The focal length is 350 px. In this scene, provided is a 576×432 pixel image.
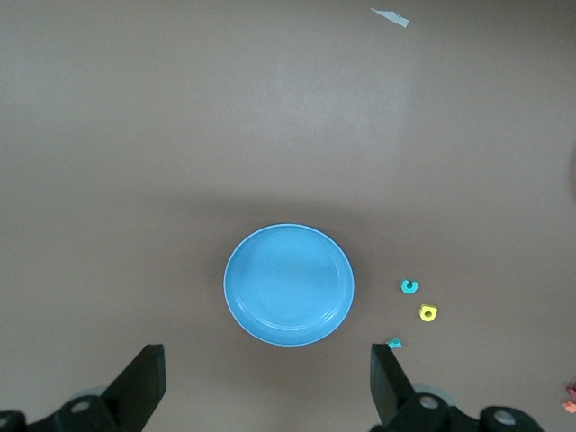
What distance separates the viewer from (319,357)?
58.0 cm

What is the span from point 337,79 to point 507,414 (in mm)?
469

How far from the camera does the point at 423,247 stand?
0.53m

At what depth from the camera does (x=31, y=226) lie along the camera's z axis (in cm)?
55.3

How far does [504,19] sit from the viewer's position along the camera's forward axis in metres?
0.47

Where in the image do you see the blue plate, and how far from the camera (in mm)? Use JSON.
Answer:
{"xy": [288, 284], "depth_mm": 550}

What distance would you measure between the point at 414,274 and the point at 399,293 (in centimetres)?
3.9

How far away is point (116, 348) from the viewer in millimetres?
592

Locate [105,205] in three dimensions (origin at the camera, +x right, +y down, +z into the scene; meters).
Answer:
(-0.289, -0.022, 0.542)

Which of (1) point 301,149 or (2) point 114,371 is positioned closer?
(1) point 301,149

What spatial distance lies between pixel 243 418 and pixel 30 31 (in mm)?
692

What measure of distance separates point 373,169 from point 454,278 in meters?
0.22

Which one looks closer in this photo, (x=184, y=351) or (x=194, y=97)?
(x=194, y=97)

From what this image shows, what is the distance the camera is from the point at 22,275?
1.874 ft

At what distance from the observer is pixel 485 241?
1.736 feet

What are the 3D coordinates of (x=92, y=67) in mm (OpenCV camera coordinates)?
(-288, -220, 501)

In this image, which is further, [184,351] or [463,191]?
[184,351]

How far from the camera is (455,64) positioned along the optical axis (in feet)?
1.58
